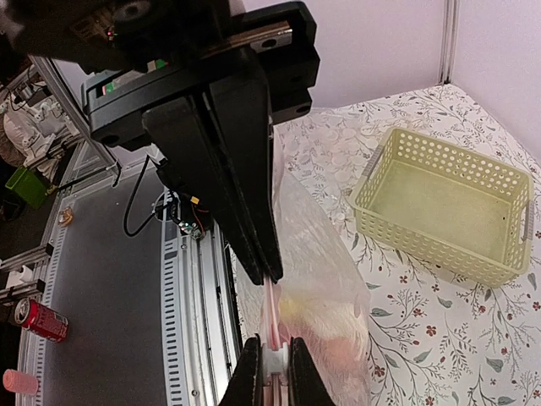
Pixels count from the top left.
[request] How far away from the viewer does point 429,69 sit? Give it in cm.
[reply] 71.8 centimetres.
[request] Camera-to-point 465,358 range? Give it in cm.
[reply] 30.5 centimetres.
[request] Point 112,206 or point 456,161, which one's closer?
[reply] Point 456,161.
